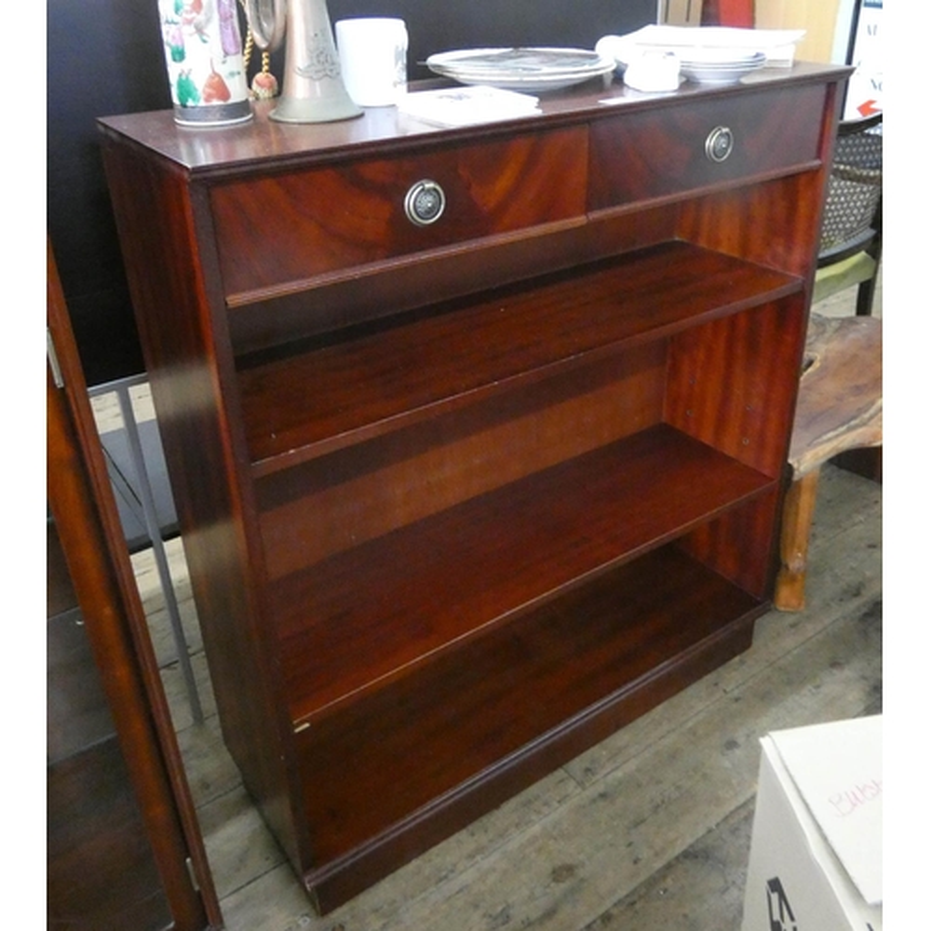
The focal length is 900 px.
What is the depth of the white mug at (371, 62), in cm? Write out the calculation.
Edges: (371, 17), (371, 107)
Actual size ≈ 10.4 cm
Size in pixels = 107 − 17 = 90 px
Distance from the camera = focal length × actual size / size in pixels = 900 × 10.4 / 90 = 104.0 cm
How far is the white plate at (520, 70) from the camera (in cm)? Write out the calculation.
Edges: (428, 68), (614, 68)
Actual size ≈ 23.3 cm
Size in pixels = 614 − 428 = 186 px
Distance from the camera = focal length × actual size / size in pixels = 900 × 23.3 / 186 = 112.7 cm
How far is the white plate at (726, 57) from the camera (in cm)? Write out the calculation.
Edges: (677, 55), (765, 56)
Actual size ≈ 11.4 cm
Size in pixels = √((765 − 677)² + (56 − 55)²) = 88 px
Distance from the camera = focal length × actual size / size in pixels = 900 × 11.4 / 88 = 116.6 cm
